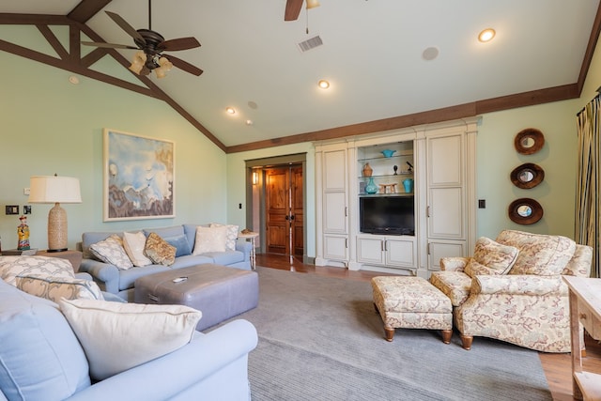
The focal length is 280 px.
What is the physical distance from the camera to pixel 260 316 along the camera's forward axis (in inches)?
118

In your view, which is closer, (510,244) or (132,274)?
(510,244)

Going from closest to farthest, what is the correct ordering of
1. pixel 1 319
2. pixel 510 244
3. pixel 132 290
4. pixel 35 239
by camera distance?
pixel 1 319, pixel 510 244, pixel 132 290, pixel 35 239

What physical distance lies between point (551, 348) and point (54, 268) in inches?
146

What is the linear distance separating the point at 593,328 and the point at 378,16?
333cm

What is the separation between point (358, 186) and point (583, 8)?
3339 millimetres

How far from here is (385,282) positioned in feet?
9.27

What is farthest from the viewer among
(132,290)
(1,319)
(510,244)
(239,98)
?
(239,98)

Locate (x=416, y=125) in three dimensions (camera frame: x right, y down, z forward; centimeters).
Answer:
(185, -120, 446)

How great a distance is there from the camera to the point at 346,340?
245cm

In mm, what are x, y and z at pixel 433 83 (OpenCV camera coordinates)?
(1855, -1639, 3906)

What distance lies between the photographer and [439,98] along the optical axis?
4.12 meters

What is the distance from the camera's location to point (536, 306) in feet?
7.13

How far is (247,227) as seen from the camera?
6496mm

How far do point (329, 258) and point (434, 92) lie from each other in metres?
3.28

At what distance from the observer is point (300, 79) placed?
4324mm

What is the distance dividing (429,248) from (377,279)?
6.03 ft

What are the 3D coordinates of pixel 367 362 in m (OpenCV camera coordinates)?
(0.50, 1.22, 2.10)

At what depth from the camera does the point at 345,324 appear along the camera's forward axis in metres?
2.77

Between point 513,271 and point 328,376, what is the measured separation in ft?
5.96

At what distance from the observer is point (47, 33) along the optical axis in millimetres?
3955

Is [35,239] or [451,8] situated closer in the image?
[451,8]

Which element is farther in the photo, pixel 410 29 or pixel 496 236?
pixel 496 236
